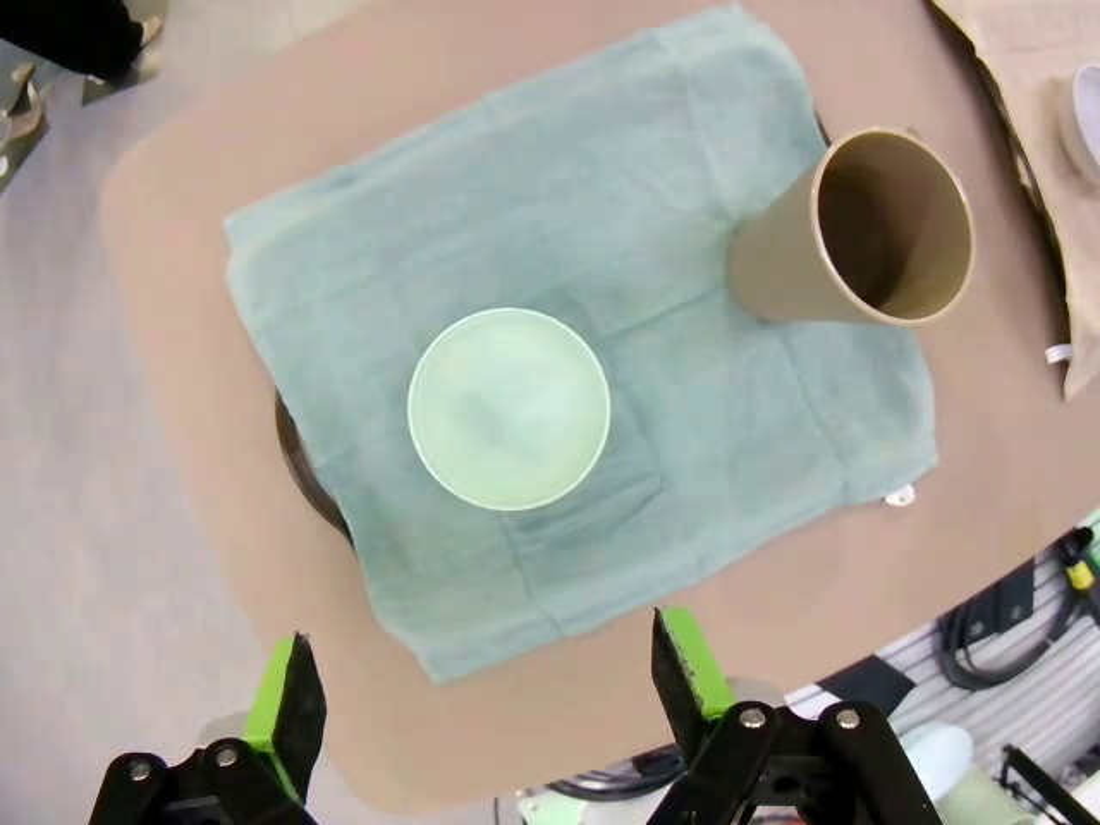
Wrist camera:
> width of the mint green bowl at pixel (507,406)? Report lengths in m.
0.116 m
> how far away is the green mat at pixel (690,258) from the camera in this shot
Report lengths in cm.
38.1 cm
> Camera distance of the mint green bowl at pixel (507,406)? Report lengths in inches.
15.5 in
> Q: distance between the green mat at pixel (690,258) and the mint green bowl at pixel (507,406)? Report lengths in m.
0.150 m
